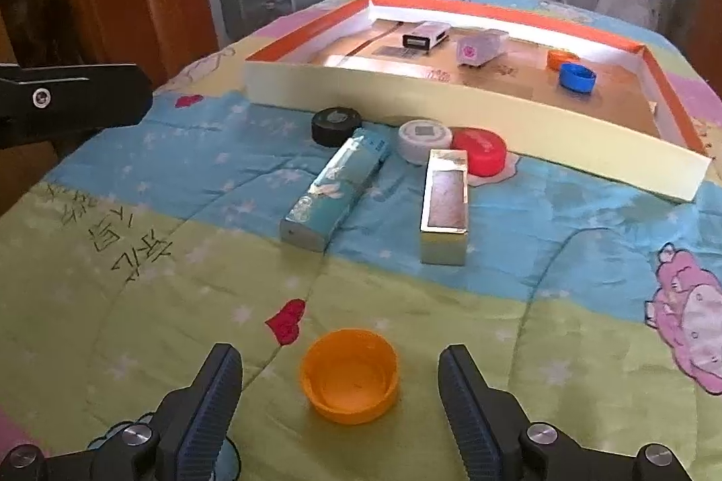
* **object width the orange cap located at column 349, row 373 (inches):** 1.2
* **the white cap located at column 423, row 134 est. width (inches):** 1.1
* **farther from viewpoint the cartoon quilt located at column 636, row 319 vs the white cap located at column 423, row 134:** white cap
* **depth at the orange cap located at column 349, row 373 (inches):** 5.1
